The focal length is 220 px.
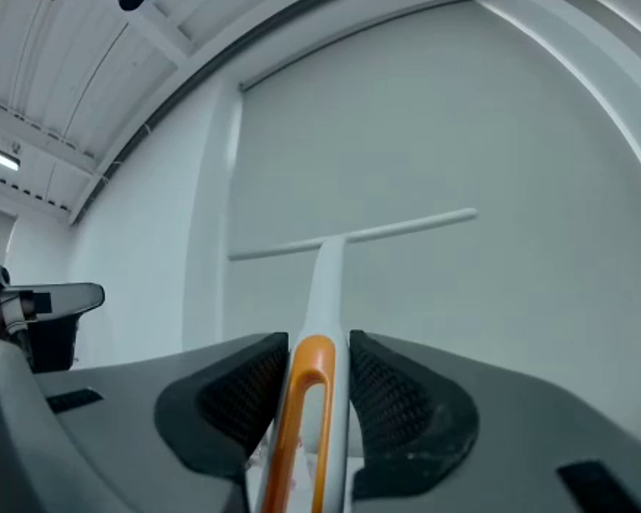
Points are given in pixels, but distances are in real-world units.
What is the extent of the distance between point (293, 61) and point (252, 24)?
1.161ft

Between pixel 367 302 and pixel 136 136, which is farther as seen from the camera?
pixel 136 136

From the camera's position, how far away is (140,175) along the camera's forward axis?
1.170 m

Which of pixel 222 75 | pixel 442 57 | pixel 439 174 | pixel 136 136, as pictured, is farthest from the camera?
pixel 136 136

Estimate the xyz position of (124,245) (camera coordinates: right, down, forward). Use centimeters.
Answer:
(-110.1, -2.4, 100.0)

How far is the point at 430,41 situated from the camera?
64.3cm

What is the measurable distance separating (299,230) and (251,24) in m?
1.317

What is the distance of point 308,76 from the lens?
90.4 cm

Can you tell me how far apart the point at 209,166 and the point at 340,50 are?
927 mm

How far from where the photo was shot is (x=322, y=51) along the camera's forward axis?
922 mm

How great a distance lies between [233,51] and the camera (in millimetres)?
1068

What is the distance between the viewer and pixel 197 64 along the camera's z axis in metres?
0.999

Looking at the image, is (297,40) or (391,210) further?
(297,40)

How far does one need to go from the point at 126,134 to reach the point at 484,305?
8.358 ft

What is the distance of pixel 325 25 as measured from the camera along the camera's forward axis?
0.841 meters

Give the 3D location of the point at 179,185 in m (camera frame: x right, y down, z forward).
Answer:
(-0.620, -0.294, 0.832)

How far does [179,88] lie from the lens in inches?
47.87
